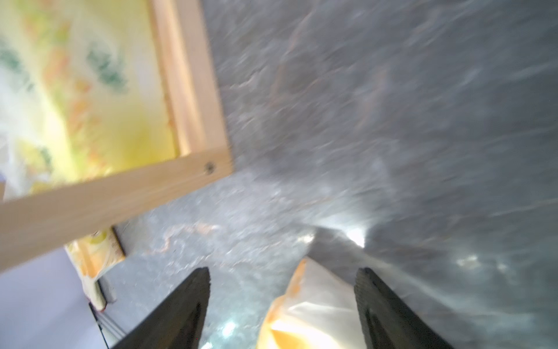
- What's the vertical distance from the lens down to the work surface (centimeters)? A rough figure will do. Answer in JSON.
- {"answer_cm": 10}
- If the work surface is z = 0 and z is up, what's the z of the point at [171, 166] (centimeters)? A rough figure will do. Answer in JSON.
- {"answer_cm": 4}
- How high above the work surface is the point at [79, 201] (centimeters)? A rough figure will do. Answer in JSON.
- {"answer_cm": 8}
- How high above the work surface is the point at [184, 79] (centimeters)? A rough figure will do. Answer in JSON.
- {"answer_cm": 2}
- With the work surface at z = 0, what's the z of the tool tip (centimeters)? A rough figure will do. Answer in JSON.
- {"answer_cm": 3}
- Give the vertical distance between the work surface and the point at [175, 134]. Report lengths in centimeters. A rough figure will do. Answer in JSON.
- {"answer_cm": 3}
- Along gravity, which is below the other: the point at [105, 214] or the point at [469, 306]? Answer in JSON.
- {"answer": "point at [469, 306]"}
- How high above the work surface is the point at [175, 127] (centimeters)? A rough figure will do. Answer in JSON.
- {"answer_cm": 3}
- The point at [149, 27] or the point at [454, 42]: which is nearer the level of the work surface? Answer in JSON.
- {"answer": "point at [454, 42]"}
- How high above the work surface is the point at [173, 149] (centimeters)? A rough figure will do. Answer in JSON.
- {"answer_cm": 3}
